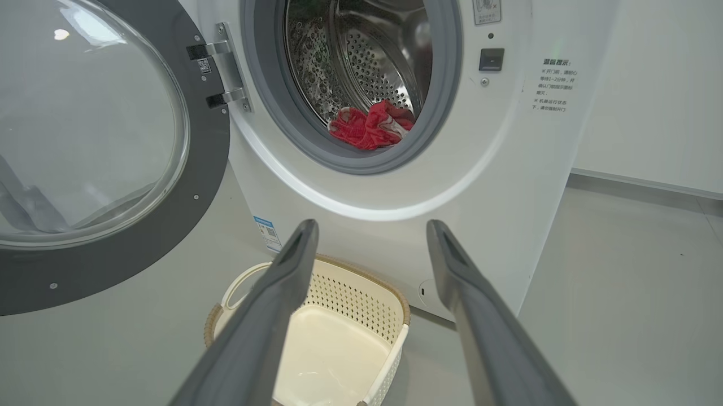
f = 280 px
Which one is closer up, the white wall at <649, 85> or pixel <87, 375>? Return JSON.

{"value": "pixel <87, 375>"}

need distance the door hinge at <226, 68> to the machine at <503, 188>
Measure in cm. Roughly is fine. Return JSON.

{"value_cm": 43}

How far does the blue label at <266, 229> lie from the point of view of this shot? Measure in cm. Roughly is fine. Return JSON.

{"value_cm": 64}

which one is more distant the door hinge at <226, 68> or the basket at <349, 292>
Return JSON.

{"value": "basket"}

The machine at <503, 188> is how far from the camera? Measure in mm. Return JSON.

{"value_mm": 310}

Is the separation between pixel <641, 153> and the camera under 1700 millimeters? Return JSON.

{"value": true}

